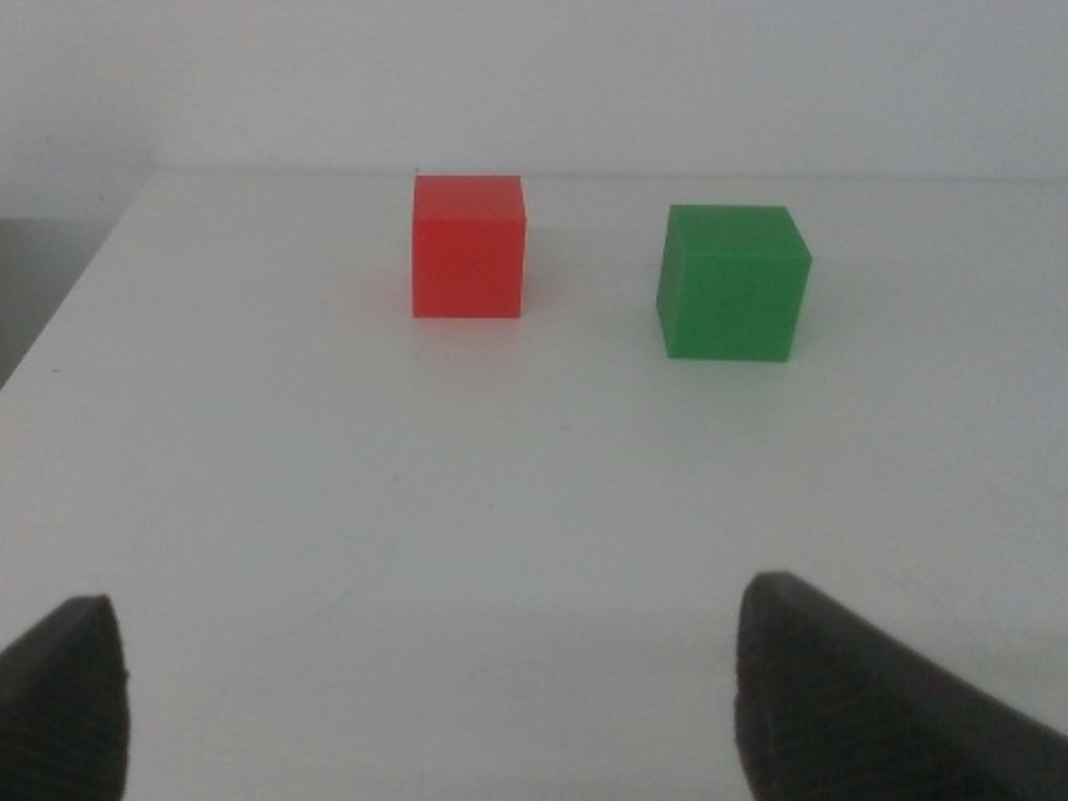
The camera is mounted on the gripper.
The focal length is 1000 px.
Q: the green cube at column 735, row 281 broader than 90mm
Reply YES or NO.
A: NO
Q: Estimate the camera's range to the green cube at column 735, row 281.
A: 415mm
Q: How wide is the red cube at column 470, row 245 from the gripper's point of view?
A: 50mm
